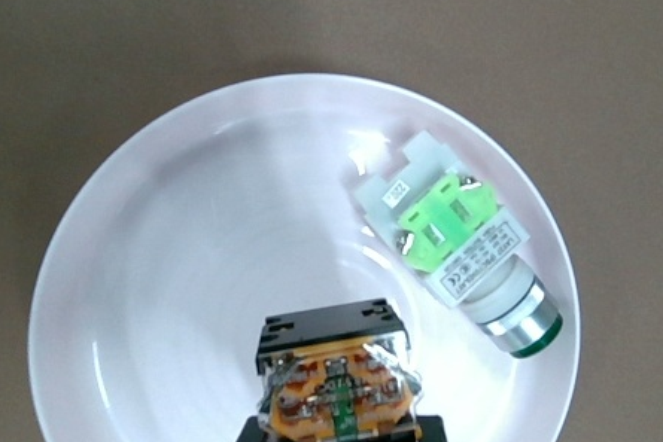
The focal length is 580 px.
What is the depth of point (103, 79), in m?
0.190
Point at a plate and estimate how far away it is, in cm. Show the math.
Pixel: (221, 222)
Endpoints: (33, 306), (573, 275)
Size in pixels = √((573 − 33)² + (306 − 275)²) = 541 px
Actual size ≈ 17.8 cm
Distance = focal length × actual size ÷ size in pixels = 580 × 17.8 ÷ 541 = 19.1 cm
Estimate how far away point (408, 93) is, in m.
0.186
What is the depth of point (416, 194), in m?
0.189
